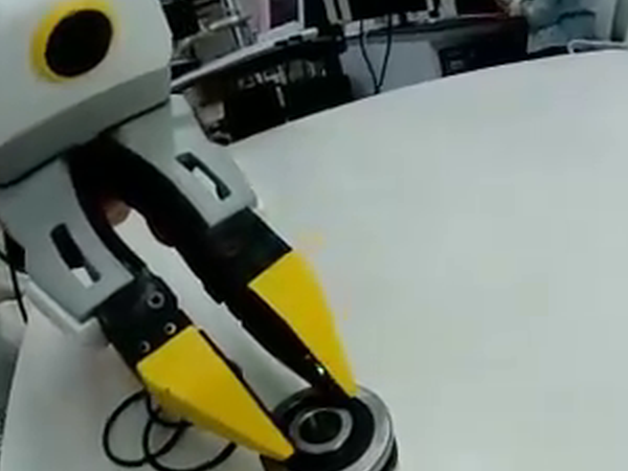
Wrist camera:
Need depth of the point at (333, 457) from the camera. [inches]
4.4
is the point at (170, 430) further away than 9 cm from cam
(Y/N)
Y
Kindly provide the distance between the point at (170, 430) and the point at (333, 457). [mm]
83
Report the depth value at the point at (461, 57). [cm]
191.2
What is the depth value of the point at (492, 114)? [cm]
43.6
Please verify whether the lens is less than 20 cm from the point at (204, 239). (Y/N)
Y
